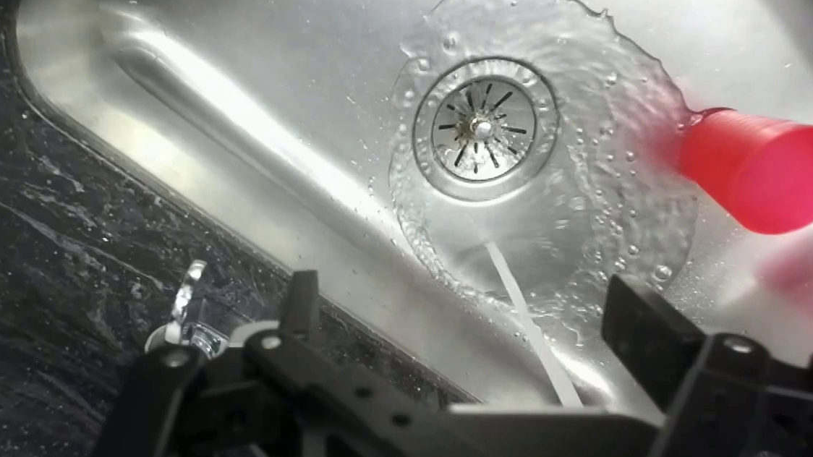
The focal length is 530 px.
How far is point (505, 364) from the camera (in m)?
0.467
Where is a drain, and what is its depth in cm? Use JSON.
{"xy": [481, 129], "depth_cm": 40.4}
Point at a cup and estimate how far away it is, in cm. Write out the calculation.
Location: (759, 166)
Edges: (741, 224), (760, 117)
Span in the image = √((760 − 741)² + (224 − 117)²) = 109 px
True span ≈ 7.7 cm
Distance from the camera = focal length × true span / span in the image = 530 × 7.7 / 109 = 37.4 cm
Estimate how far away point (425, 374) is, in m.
0.329
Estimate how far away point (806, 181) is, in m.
0.347
